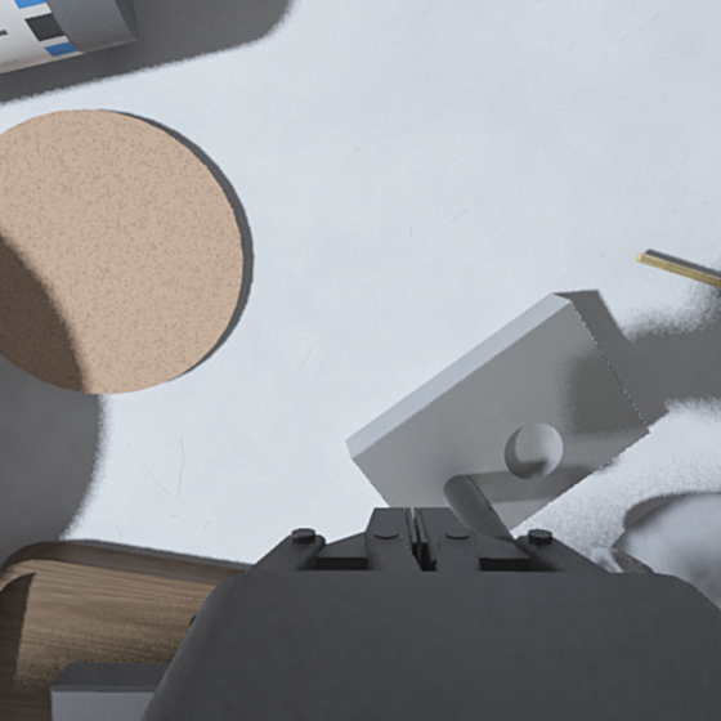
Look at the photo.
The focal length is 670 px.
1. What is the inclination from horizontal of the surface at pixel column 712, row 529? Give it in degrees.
90°.
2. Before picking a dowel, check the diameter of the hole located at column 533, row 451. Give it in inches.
0.8 in.
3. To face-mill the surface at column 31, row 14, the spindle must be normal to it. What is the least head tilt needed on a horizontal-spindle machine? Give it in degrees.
40°.
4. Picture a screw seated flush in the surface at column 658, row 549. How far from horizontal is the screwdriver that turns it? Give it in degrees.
0°.
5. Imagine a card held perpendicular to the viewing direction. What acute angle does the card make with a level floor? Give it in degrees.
17°.
